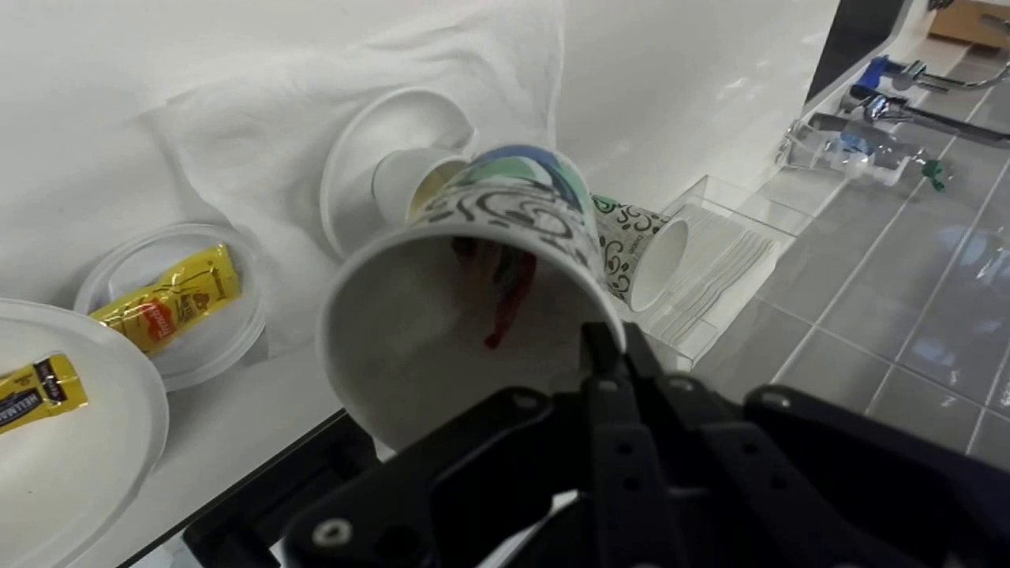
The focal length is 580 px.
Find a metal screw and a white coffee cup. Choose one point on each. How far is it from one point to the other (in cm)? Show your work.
Metal screw: at (331, 535), depth ~ 8.5 cm
White coffee cup: at (415, 170), depth ~ 32.9 cm
Gap across the image ~ 10.6 cm
Depth gap = 32.9 - 8.5 = 24.4 cm
Total distance = sqrt(gap across the image**2 + depth gap**2) = sqrt(10.6**2 + 24.4**2) = 26.6 cm
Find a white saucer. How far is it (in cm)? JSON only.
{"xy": [412, 119], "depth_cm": 35.0}
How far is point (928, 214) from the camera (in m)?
0.96
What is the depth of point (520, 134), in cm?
43.9
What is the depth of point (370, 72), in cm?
32.1
